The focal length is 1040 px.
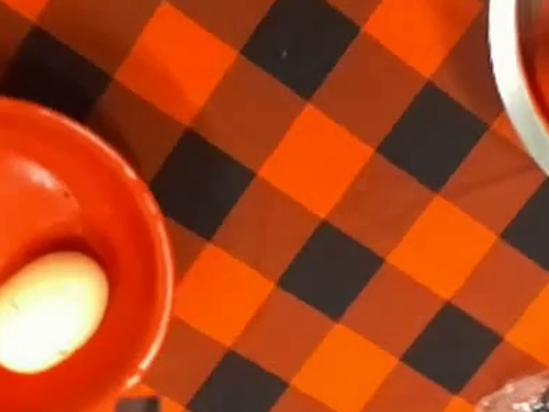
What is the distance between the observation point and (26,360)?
0.457 metres

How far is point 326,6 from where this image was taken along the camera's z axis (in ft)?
1.559

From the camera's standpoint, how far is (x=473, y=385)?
21.73 inches

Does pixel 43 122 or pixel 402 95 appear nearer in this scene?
pixel 43 122

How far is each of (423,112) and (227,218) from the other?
10.5 cm

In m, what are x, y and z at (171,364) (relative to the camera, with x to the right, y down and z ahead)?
(-0.052, 0.080, 0.519)

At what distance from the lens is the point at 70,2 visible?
0.458 meters

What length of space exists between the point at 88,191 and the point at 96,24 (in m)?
0.073

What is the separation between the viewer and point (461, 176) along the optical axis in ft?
1.676

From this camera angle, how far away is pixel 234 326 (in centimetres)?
51.8

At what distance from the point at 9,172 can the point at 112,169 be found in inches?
2.84

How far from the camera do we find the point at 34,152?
1.536ft

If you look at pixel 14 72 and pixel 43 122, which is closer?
pixel 43 122

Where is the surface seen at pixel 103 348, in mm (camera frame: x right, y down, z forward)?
(-80, 67, 479)

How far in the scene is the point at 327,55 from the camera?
1.581 ft

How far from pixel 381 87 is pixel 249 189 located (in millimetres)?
77

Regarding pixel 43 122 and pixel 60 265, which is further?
pixel 60 265
